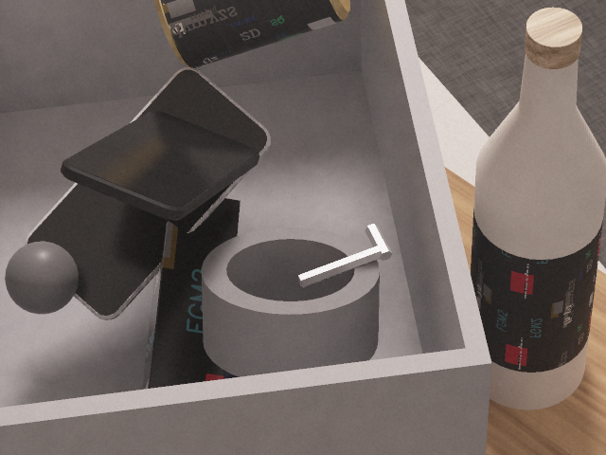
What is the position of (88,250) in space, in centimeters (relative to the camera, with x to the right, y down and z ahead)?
(-13.4, 1.5, 139.1)

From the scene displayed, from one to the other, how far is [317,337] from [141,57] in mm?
343

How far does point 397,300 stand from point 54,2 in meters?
0.306

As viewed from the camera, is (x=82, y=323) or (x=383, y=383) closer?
(x=383, y=383)

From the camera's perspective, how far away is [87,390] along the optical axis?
4.635 ft

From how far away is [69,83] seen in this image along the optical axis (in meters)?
1.555

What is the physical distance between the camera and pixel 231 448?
124.0cm

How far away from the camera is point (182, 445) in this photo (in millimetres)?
1230

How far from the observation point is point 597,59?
9.325 ft

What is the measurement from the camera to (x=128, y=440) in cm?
122.0

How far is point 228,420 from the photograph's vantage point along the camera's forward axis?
1218 millimetres

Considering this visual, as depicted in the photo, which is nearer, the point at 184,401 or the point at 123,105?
the point at 184,401

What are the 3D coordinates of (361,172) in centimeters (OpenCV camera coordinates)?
(4.0, -3.8, 152.4)

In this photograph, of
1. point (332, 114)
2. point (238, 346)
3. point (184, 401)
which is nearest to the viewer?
point (184, 401)

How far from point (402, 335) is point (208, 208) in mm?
153

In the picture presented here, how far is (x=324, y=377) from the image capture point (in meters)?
1.208

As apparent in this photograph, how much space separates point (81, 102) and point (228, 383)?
0.419 m
